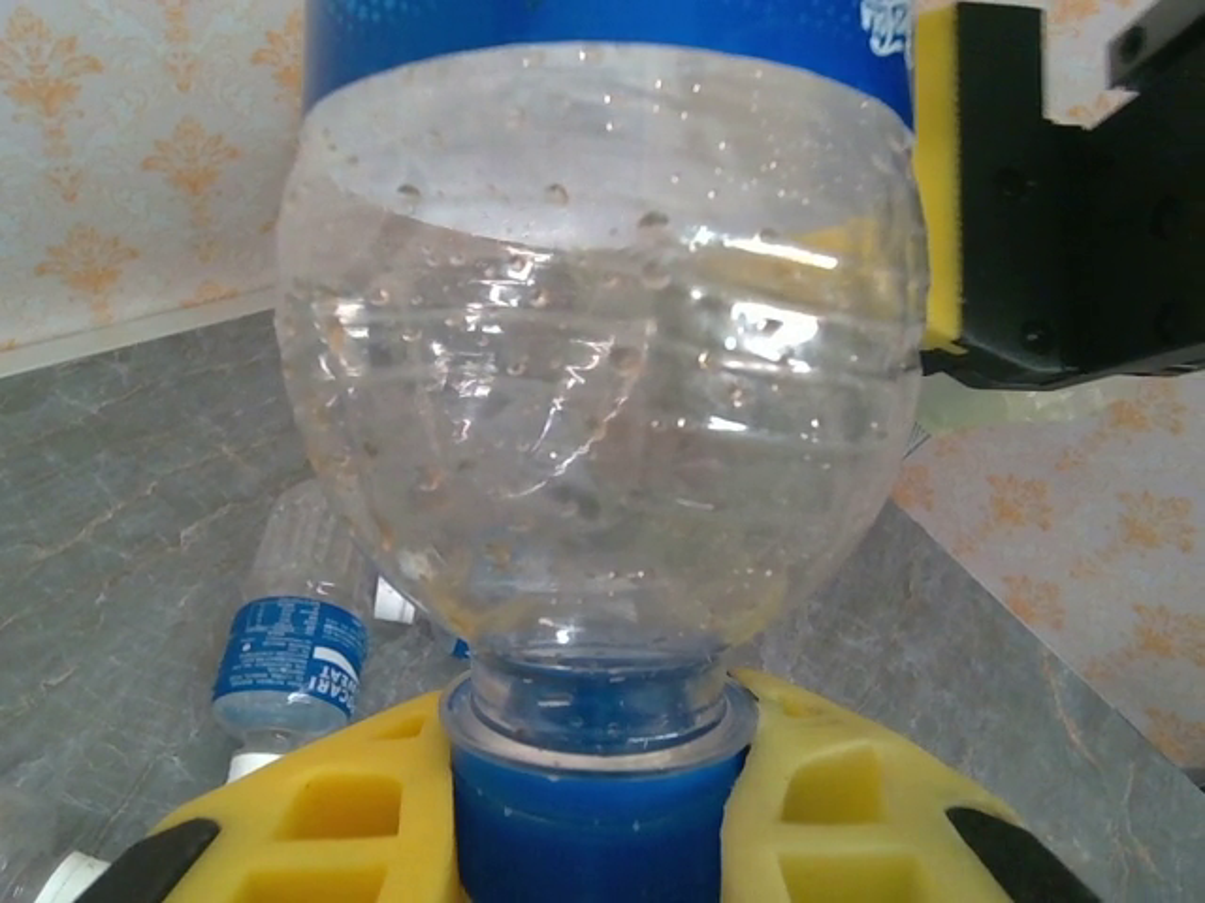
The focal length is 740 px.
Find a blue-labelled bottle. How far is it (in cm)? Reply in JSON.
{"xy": [290, 668], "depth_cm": 32.8}
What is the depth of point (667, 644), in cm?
6.4
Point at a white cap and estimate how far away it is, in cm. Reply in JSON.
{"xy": [78, 870], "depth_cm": 27.9}
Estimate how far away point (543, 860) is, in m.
0.062
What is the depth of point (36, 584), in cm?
37.6
